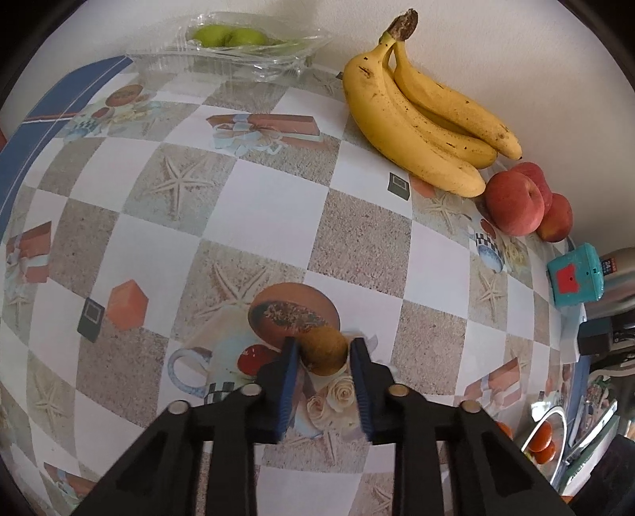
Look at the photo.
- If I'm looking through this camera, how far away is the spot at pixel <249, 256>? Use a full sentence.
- The camera is separated from the spot at pixel <249, 256> by 13.6 cm.
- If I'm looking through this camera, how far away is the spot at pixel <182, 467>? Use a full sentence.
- The camera is separated from the spot at pixel <182, 467> by 4.4 cm.
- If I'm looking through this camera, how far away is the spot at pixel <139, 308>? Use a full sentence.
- The camera is separated from the spot at pixel <139, 308> by 11.1 cm.
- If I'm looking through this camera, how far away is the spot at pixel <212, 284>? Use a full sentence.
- The camera is separated from the spot at pixel <212, 284> by 12.7 cm.
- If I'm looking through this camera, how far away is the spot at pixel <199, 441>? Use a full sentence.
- The camera is separated from the spot at pixel <199, 441> by 6.2 cm.
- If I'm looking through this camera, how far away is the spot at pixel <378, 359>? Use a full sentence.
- The camera is separated from the spot at pixel <378, 359> by 14.3 cm.
